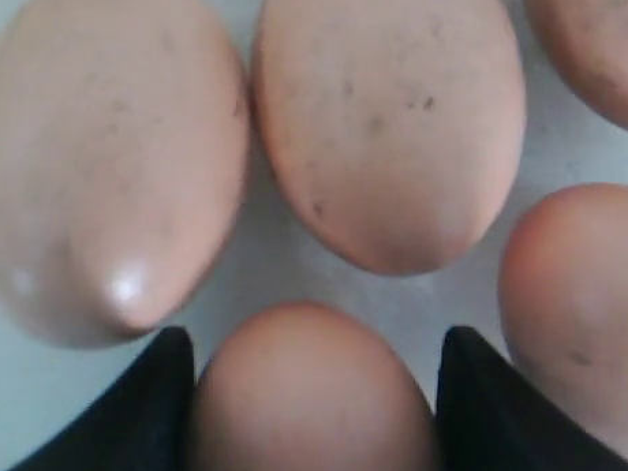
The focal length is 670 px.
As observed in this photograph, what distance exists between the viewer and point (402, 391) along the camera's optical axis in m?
0.095

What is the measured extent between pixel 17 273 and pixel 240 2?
69 mm

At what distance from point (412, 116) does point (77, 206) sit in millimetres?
41

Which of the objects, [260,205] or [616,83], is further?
[260,205]

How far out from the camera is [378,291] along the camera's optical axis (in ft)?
0.441

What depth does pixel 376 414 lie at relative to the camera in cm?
9.1

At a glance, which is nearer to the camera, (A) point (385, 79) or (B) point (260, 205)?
(A) point (385, 79)

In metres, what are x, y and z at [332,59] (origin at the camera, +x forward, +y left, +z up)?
(0.084, -0.002, 0.022)

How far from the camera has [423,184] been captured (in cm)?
8.3

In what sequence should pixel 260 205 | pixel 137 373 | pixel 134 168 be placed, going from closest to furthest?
pixel 134 168 < pixel 137 373 < pixel 260 205

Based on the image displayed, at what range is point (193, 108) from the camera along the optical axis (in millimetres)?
82

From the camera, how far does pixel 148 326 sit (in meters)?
0.087

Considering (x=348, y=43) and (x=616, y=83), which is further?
(x=616, y=83)

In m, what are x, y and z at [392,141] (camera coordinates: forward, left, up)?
(0.083, -0.010, 0.012)

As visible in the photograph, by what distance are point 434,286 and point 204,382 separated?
2.12 inches

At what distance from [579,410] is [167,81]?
0.237ft

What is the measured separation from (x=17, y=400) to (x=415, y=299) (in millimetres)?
77

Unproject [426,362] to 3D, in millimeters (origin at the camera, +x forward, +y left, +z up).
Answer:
(137, -23, -25)

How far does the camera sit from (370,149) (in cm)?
8.3

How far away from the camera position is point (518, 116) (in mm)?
87

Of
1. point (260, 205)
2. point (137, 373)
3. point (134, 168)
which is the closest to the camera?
point (134, 168)

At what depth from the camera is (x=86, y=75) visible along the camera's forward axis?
0.079 metres

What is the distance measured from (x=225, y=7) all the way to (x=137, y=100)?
0.055m
